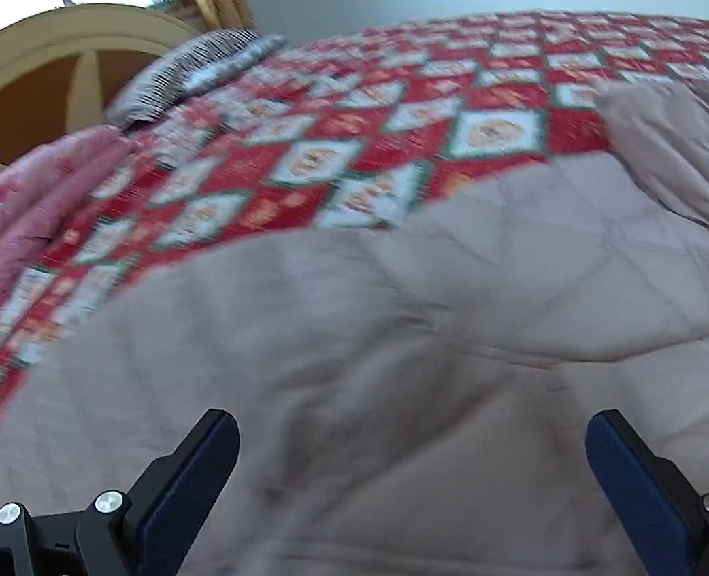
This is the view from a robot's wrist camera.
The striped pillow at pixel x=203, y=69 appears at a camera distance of 1059 mm.
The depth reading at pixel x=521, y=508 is 94 mm.
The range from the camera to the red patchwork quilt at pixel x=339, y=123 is 473 mm.
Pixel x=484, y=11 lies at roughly 1587 mm from the camera.
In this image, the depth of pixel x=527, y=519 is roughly 91 mm.
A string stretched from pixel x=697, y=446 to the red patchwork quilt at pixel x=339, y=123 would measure 472 mm.
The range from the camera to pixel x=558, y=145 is 294 mm.
